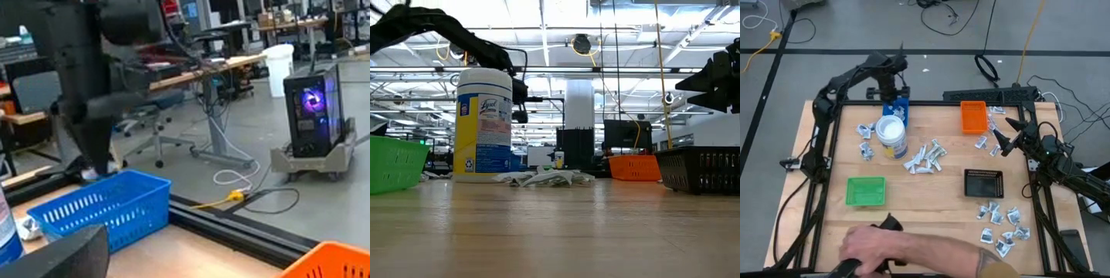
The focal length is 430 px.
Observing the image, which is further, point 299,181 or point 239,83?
point 239,83

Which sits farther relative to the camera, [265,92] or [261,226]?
[265,92]

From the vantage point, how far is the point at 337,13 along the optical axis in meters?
4.514

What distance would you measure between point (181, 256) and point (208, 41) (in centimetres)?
346.3

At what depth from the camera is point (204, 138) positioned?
3667 millimetres

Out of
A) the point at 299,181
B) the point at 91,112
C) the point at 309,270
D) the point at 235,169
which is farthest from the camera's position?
the point at 235,169

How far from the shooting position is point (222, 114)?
4274 millimetres

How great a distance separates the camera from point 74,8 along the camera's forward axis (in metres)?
0.502

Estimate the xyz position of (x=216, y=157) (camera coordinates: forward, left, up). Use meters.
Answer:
(3.024, -0.229, -0.129)

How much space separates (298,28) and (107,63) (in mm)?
4359

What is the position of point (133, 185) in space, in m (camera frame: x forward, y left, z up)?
(0.619, 0.072, -0.066)

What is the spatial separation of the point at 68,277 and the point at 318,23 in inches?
188.02

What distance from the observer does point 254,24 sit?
4493 mm

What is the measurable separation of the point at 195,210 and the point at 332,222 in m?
1.613

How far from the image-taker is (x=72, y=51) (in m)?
0.509

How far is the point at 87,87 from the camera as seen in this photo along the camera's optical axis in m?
0.514

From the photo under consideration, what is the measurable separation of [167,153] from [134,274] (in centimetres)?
303.9

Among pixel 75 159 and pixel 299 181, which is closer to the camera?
pixel 75 159

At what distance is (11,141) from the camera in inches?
88.08

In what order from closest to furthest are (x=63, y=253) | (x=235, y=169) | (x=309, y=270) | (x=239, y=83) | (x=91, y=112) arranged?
1. (x=63, y=253)
2. (x=309, y=270)
3. (x=91, y=112)
4. (x=235, y=169)
5. (x=239, y=83)

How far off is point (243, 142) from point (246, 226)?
291.4 cm

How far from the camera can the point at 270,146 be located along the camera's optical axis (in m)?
3.184

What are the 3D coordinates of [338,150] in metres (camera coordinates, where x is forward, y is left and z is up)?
(2.387, -0.871, -0.065)
